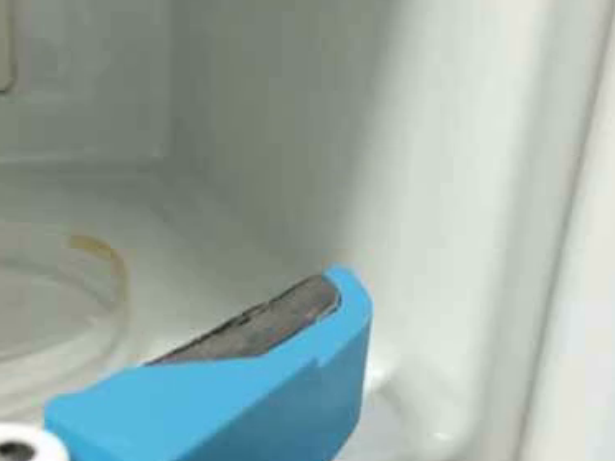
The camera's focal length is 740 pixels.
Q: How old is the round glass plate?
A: Can't tell from the photo.
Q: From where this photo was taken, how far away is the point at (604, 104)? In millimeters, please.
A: 164 millimetres
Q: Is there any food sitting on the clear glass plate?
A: No, none is visible.
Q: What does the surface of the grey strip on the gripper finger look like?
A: It looks worn and rough, with dark, ragged edges.
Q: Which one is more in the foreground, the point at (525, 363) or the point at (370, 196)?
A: The point at (525, 363)
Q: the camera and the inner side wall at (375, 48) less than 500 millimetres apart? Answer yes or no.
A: Yes
